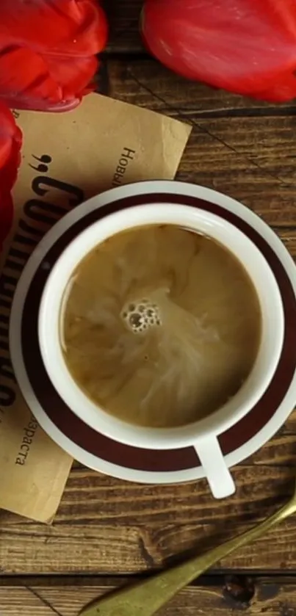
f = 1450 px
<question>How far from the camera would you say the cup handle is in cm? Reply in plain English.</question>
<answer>Its depth is about 52.6 cm.</answer>
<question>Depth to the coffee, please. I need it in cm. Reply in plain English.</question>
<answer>The depth is 55.5 cm.</answer>
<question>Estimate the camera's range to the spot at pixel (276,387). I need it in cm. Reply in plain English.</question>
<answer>55.3 cm.</answer>
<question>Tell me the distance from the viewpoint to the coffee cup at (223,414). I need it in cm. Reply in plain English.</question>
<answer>Maybe 53.7 cm.</answer>
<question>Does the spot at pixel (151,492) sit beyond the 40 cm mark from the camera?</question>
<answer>Yes</answer>
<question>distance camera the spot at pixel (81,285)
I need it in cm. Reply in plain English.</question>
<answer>55.4 cm.</answer>
